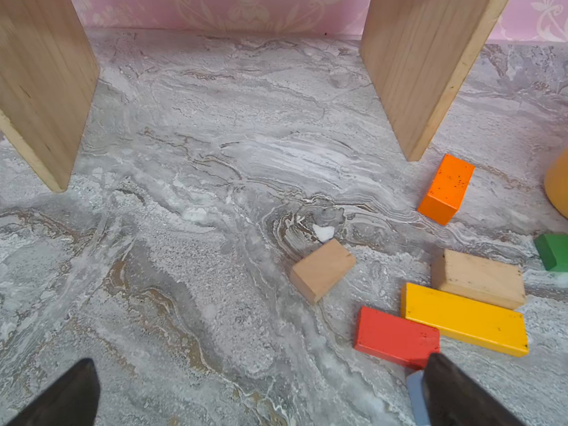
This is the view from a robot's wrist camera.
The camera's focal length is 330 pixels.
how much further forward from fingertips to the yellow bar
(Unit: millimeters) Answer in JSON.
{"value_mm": 121}

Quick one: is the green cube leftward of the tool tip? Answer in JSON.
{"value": false}

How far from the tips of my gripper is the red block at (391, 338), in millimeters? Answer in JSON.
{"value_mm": 197}

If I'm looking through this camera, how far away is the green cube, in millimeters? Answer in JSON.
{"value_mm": 292}

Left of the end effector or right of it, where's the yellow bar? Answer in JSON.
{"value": "right"}

